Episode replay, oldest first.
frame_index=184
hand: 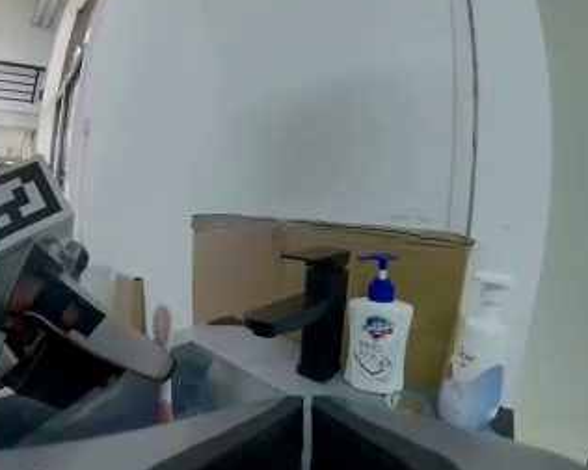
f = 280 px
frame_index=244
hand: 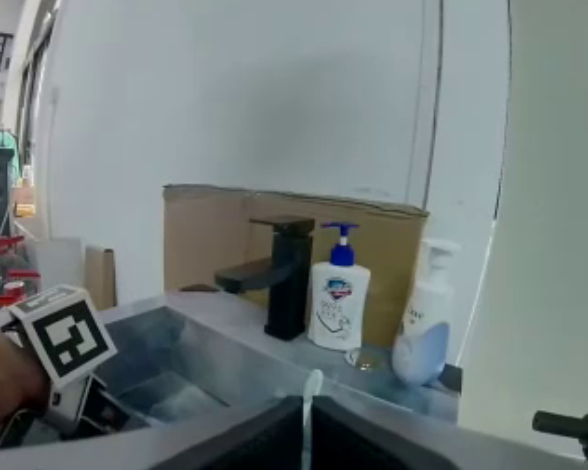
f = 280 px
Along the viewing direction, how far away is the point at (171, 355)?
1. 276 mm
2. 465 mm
2
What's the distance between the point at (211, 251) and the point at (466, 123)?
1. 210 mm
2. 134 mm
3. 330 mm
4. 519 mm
4
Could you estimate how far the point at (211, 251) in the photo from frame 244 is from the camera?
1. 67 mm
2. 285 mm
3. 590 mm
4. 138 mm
3
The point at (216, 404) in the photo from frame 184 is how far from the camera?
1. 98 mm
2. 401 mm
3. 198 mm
2
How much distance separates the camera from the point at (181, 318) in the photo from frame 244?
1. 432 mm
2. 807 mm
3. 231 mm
1
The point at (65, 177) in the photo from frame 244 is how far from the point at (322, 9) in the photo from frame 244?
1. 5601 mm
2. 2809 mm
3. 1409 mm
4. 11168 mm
3
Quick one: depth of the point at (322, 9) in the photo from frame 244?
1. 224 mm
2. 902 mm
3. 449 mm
3
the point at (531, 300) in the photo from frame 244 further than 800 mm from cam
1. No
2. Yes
1
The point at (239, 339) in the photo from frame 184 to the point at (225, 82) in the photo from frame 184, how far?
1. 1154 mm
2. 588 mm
2
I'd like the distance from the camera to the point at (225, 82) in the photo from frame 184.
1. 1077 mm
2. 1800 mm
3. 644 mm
3
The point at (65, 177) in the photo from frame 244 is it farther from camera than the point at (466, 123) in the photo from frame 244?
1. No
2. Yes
2
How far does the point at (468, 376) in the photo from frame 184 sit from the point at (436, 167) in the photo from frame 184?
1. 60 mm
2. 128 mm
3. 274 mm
3
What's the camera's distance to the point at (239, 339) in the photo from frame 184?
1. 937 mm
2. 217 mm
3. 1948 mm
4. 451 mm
4
